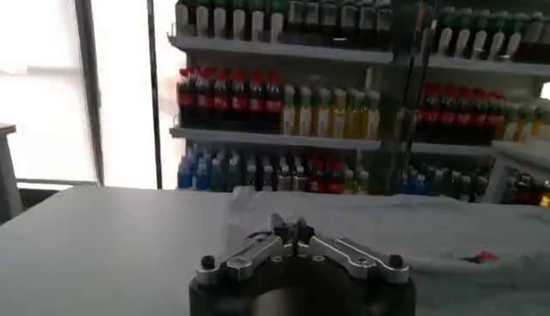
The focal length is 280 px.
**between the shirt seen at (x=430, y=232) and point (x=422, y=118) which is further from camera**
point (x=422, y=118)

**between point (x=87, y=212) and point (x=30, y=273) which is further from camera**
point (x=87, y=212)

**between point (x=445, y=143) and point (x=52, y=247) which is further from camera**
point (x=445, y=143)

**Checking: how far is point (x=427, y=104) from my camera right now, in millimetres? Just the number.**
1205

**How much distance separates the camera from point (x=473, y=30), in millimetres? Just the number.**
1154

**The shirt seen at (x=430, y=232) and point (x=445, y=143): distance, in millimetres? Just the number.**
1022

**Next, the distance between point (x=30, y=273) and point (x=52, y=247). [millimetres] Just the number.**
40

**Based on this photo, what's the distance between point (x=427, y=104) and point (x=422, y=118), in millimetres? Just the number.**
64

